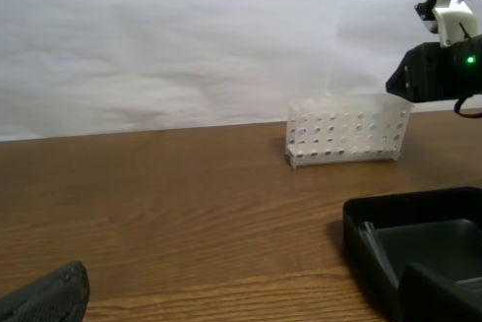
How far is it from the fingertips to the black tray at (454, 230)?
14.5 inches
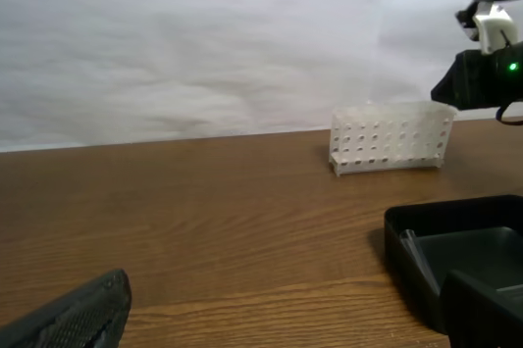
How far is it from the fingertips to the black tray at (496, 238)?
14.5 inches
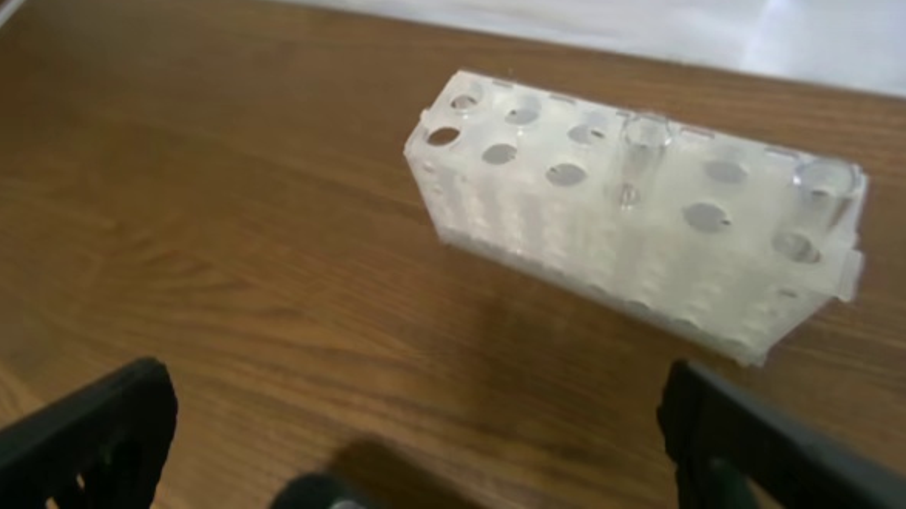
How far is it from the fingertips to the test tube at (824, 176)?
7.3 inches
